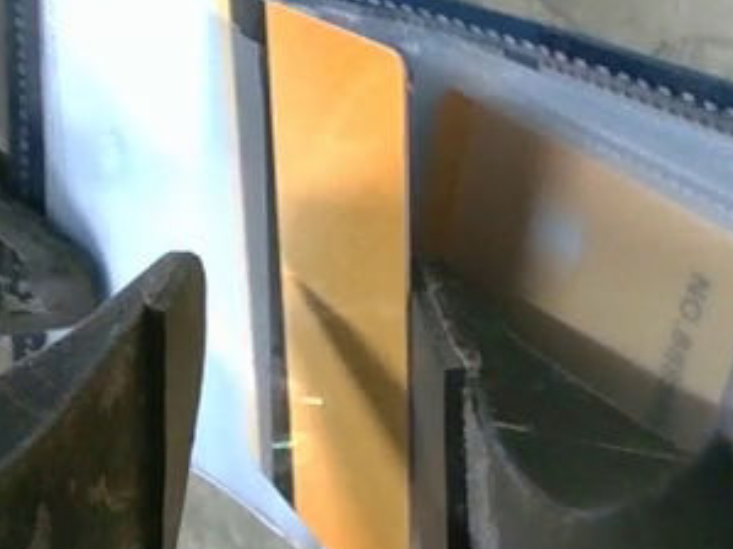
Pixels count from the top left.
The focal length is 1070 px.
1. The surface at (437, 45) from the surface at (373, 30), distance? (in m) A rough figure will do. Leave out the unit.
0.01
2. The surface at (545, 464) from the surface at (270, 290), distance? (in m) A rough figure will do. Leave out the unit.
0.09
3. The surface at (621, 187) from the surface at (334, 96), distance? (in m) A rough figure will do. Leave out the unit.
0.04
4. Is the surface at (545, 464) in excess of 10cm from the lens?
no
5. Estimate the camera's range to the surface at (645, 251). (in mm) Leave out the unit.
117
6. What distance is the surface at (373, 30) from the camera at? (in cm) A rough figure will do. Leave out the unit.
14
